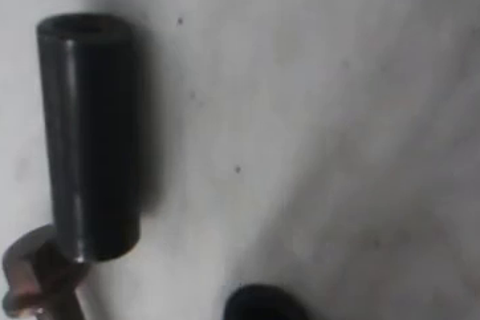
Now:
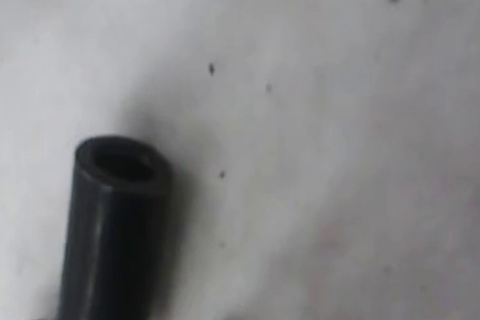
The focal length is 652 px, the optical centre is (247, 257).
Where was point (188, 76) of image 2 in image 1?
out of view
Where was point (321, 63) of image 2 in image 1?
out of view
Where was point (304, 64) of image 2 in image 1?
out of view
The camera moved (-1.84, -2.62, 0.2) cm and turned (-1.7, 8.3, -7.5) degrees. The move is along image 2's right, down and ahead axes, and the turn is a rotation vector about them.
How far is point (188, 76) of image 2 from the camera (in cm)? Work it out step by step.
Same point in image 1: out of view, so can't triangulate
Estimated depth: about 9.6 cm
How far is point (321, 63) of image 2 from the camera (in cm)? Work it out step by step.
Same point in image 1: out of view, so can't triangulate
Estimated depth: about 8.8 cm
